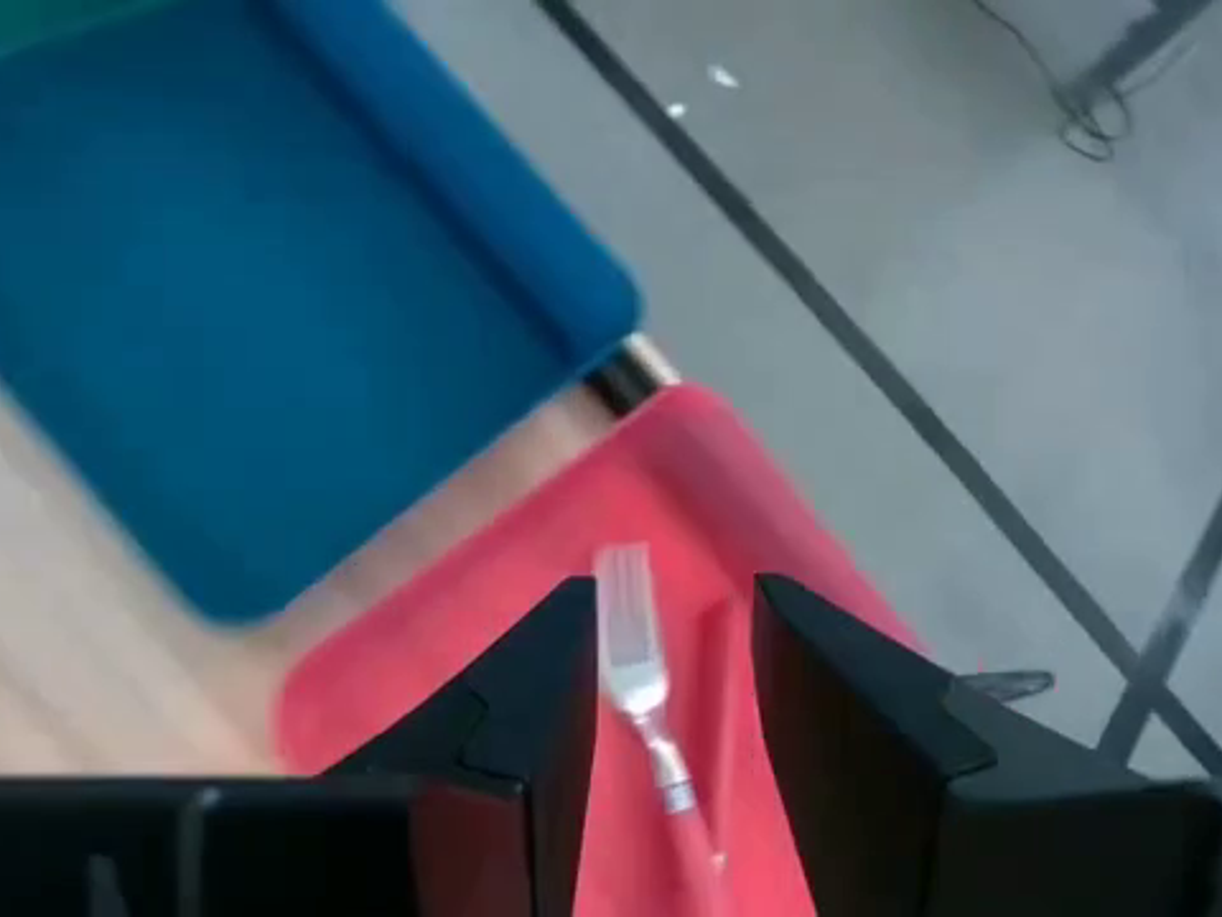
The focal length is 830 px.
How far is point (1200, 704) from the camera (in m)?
1.65
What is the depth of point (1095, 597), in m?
1.63
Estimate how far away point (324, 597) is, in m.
0.29
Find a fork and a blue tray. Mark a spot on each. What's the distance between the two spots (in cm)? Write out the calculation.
Fork: at (625, 589), depth ~ 32.6 cm
Blue tray: at (207, 205), depth ~ 32.2 cm
Gap across the image ~ 22.3 cm
Depth gap = 32.6 - 32.2 = 0.4 cm
Distance = sqrt(gap across the image**2 + depth gap**2) = sqrt(22.3**2 + 0.4**2) = 22.3 cm
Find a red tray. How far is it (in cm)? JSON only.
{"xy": [675, 485], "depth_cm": 34.3}
